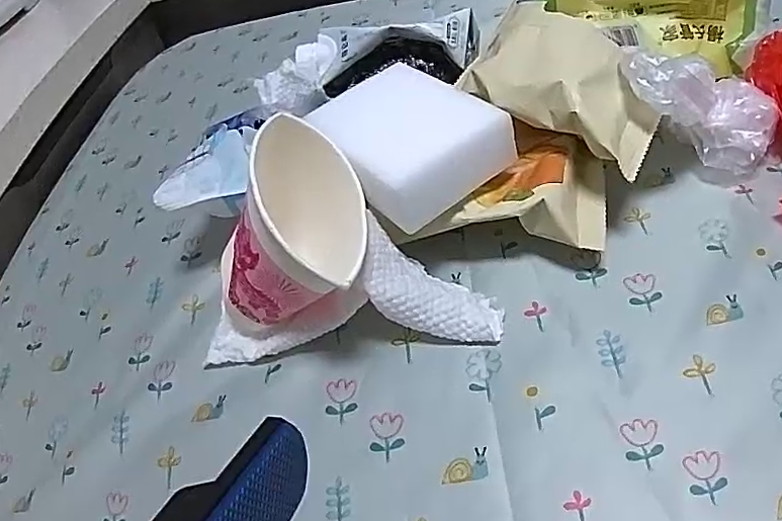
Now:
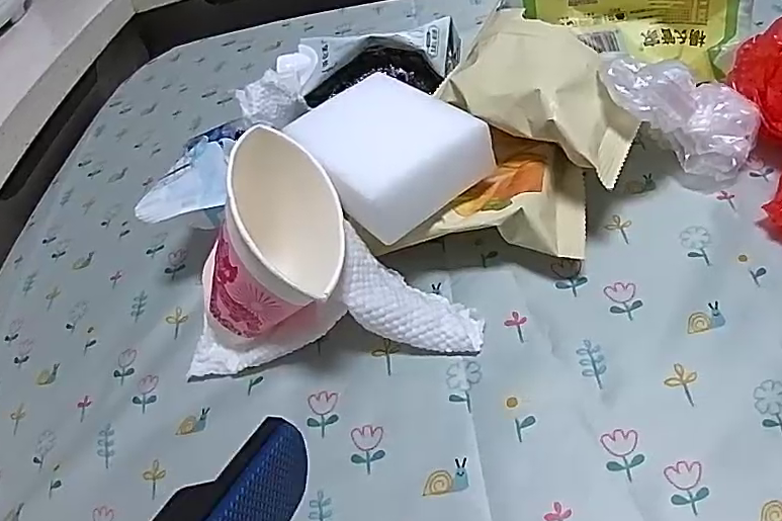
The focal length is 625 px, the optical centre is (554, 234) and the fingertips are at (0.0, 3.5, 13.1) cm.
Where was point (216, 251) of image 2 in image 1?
[236, 238]
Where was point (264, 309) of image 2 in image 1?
[284, 296]
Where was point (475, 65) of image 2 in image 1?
[497, 56]
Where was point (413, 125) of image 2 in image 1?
[435, 115]
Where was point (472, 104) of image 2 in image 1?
[494, 95]
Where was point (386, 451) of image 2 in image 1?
[406, 439]
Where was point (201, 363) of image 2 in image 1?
[218, 351]
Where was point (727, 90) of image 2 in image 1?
[746, 85]
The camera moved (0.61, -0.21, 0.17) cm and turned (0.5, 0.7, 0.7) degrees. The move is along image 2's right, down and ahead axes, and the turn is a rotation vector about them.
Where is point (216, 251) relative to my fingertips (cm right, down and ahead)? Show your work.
Match in image 1: (236, 238)
Lens distortion: too large to triangulate
Depth by eye ≈ 25.7 cm
Right of the camera ≈ -15.5 cm
Down from the camera ≈ 0.8 cm
Offset = (right, down, depth) - fingertips = (-15.5, 0.8, 25.7) - (0.0, 3.5, 13.1) = (-15.5, -2.7, 12.6) cm
Between the fingers? no
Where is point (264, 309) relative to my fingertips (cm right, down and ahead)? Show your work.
Match in image 1: (284, 296)
Lens distortion: too large to triangulate
Depth by eye ≈ 25.2 cm
Right of the camera ≈ -12.7 cm
Down from the camera ≈ 3.3 cm
Offset = (right, down, depth) - fingertips = (-12.7, 3.3, 25.2) - (0.0, 3.5, 13.1) = (-12.7, -0.2, 12.1) cm
Between the fingers? no
